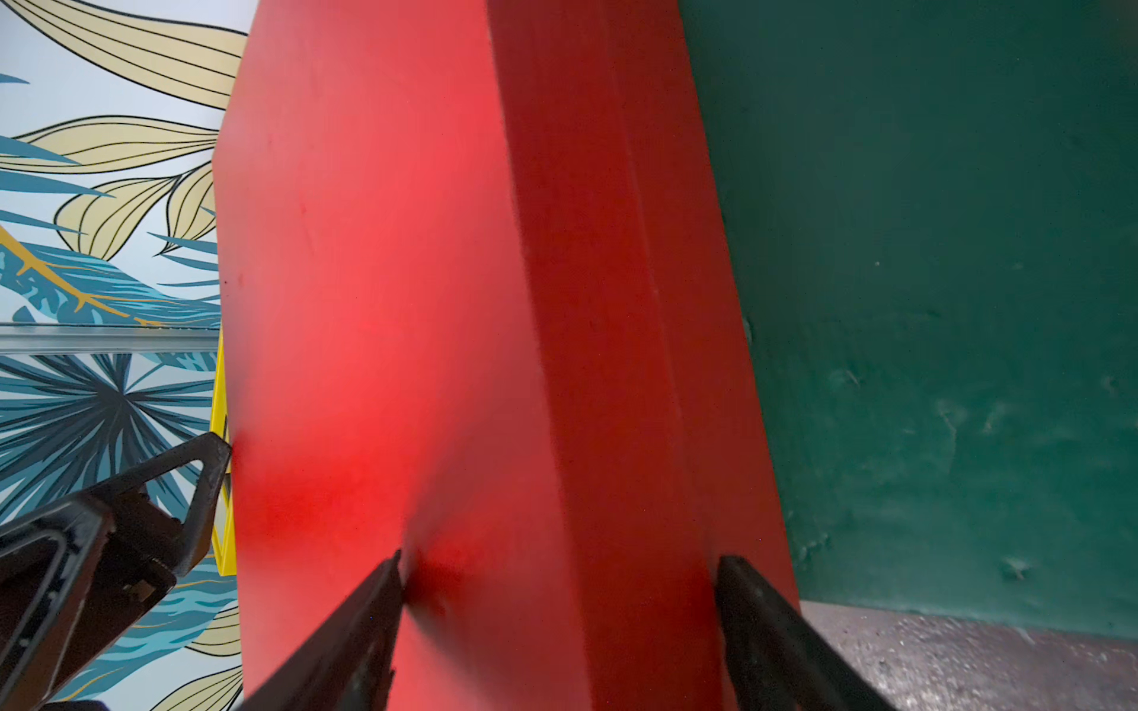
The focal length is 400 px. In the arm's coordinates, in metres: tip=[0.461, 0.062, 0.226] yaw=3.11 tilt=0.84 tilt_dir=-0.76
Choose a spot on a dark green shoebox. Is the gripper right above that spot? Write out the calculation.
Dark green shoebox: pixel (924, 276)
Where the gripper would land: (561, 577)
Offset right in the picture ≈ 0.071 m
Offset up in the picture ≈ 0.074 m
Picture right, in the arm's axes = (cos(yaw), sin(yaw)) = (cos(3.11), sin(3.11)) = (-1.000, 0.032)
Picture up, in the arm's axes = (-sin(yaw), cos(yaw)) = (-0.032, -1.000)
Move = offset right × picture right + offset up × picture up = 0.071 × (-1.000, 0.032) + 0.074 × (-0.032, -1.000) = (-0.073, -0.072) m
Goal = tip + move = (0.461, 0.062) + (-0.073, -0.072) = (0.388, -0.010) m
Length of the move = √((-0.073)² + (-0.072)²) = 0.103 m
Lined up (within 0.02 m)? 0.103 ≥ 0.02, so no
